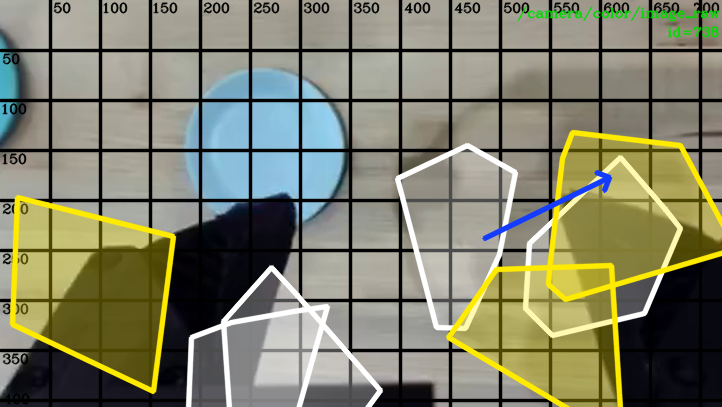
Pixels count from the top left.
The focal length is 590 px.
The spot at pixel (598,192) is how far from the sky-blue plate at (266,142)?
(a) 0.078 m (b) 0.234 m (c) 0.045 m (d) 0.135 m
b
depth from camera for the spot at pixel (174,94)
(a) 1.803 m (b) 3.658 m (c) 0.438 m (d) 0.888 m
c
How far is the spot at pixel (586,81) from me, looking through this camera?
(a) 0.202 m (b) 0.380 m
b
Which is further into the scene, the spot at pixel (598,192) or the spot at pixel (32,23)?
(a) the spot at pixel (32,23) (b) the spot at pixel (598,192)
a
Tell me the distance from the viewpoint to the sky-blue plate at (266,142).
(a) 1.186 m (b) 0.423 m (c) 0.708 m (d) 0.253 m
b
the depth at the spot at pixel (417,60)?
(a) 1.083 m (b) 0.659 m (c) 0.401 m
c
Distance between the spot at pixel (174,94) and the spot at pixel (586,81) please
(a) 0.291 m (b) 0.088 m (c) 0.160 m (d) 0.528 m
a
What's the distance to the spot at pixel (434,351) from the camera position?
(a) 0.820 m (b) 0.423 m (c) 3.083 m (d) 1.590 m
b
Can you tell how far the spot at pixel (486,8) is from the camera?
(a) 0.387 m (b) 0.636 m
a
